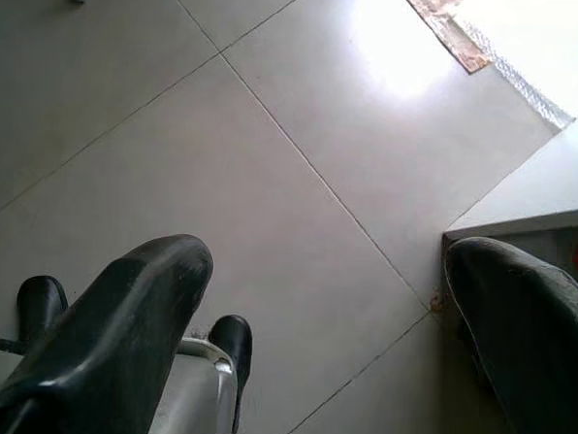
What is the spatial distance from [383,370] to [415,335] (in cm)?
8.2

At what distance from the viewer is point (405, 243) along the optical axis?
2.285 feet

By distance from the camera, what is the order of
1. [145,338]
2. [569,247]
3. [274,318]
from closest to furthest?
[145,338]
[569,247]
[274,318]

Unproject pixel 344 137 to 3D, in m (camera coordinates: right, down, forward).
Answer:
(0.101, -0.144, 0.708)

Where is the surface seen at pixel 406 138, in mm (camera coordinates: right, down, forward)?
(215, -144, 712)

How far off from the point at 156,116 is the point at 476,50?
0.609 m

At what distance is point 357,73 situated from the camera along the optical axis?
28.25 inches

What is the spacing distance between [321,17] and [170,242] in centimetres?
74.2

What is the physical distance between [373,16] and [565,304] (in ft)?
2.554

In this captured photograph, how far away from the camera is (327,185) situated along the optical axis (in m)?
0.700

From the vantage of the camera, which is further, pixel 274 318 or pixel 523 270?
pixel 274 318

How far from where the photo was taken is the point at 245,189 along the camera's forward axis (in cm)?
69.3

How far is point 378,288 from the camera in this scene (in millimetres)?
688

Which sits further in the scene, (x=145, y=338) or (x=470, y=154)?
(x=470, y=154)

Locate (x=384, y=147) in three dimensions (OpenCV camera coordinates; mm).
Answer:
(173, -127, 709)

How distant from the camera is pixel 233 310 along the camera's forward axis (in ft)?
2.204

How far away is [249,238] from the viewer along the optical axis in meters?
0.685

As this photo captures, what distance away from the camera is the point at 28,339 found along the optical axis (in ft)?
1.956

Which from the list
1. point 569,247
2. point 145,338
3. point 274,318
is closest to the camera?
point 145,338

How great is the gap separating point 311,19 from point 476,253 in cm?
73.5

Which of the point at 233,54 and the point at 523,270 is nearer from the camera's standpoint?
the point at 523,270

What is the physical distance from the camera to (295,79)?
71.2 centimetres

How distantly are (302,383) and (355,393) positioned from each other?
0.093 metres
